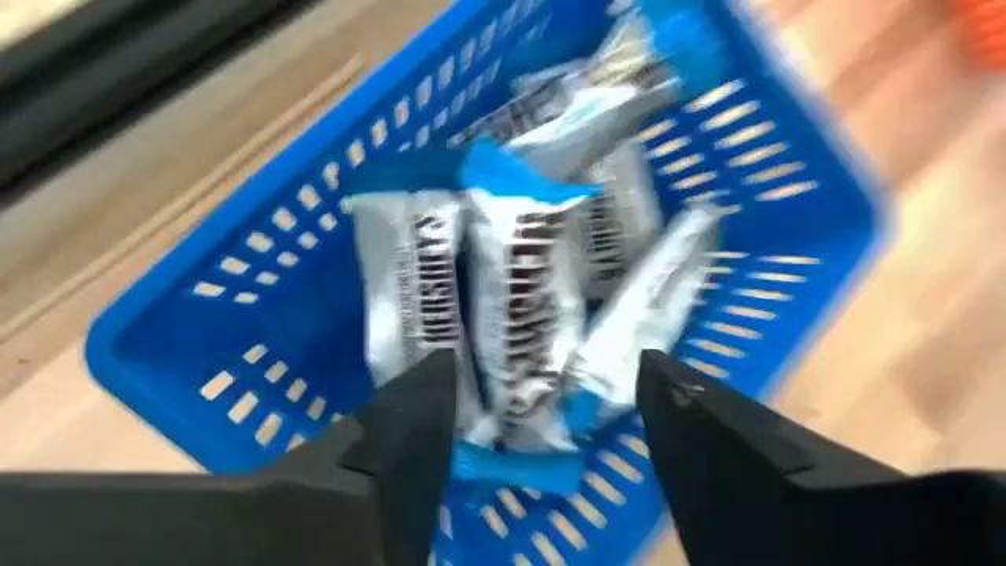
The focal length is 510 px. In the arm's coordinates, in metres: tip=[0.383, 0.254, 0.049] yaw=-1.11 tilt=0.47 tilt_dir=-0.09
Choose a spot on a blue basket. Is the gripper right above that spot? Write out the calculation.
Blue basket: pixel (225, 345)
Spot straight below the gripper: (539, 370)
Offset right in the image ≈ -0.069 m
Offset up in the image ≈ 0.007 m
Image right, in the arm's axes = (cos(yaw), sin(yaw)) = (cos(-1.11), sin(-1.11)) = (0.445, -0.896)
Image up, in the arm's axes = (-sin(yaw), cos(yaw)) = (0.896, 0.445)
Move = offset right × image right + offset up × image up = -0.069 × (0.445, -0.896) + 0.007 × (0.896, 0.445) = (-0.024, 0.065) m
New position = tip + move = (0.383, 0.254) + (-0.024, 0.065) = (0.359, 0.319) m
Distance to move = √((-0.024)² + 0.065²) = 0.069 m
Lined up (within 0.02 m)? 0.069 ≥ 0.02, so no
